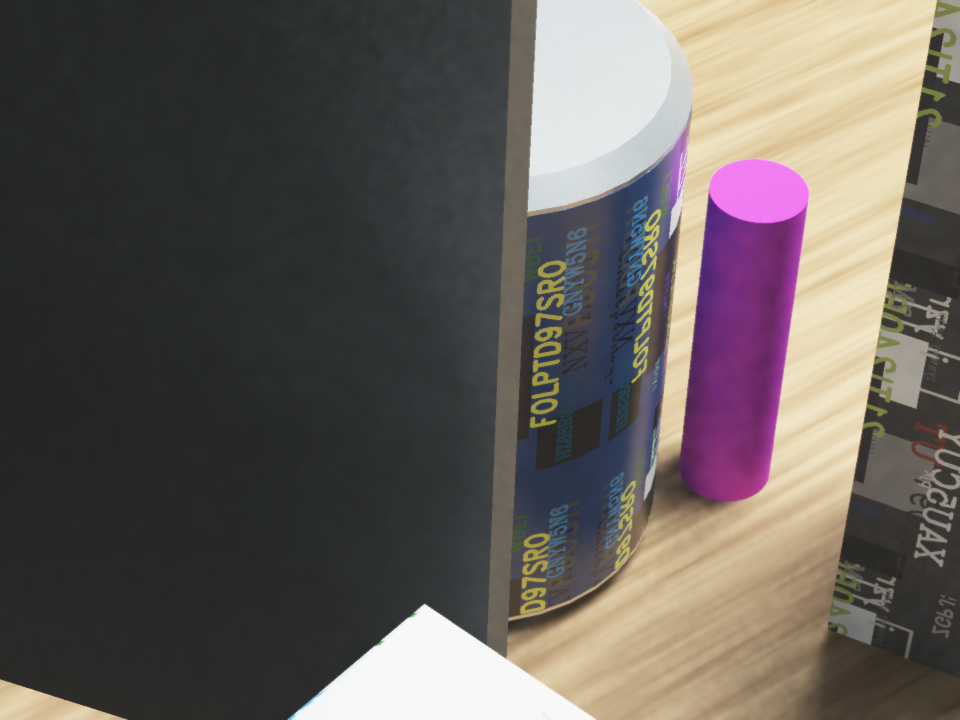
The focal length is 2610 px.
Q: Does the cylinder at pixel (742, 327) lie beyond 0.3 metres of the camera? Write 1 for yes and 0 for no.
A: 1
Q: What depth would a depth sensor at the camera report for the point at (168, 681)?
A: 0.342 metres.
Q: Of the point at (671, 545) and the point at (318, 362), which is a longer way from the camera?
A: The point at (671, 545).
